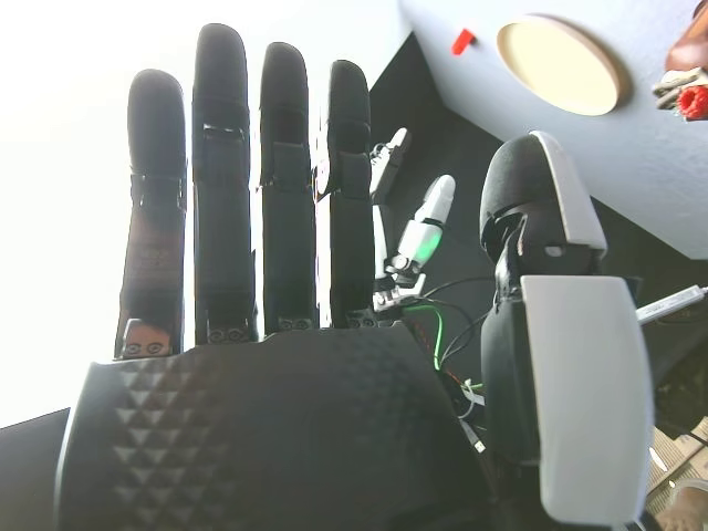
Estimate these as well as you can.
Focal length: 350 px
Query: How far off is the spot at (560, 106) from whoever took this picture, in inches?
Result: 16.0 inches
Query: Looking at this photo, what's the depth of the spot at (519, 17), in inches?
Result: 12.5 inches
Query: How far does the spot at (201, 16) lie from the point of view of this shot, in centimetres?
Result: 39.0 centimetres
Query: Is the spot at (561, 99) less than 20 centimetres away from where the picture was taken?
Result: No
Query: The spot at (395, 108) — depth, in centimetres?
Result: 67.5 centimetres
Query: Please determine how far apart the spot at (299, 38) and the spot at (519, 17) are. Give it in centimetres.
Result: 28.8 centimetres
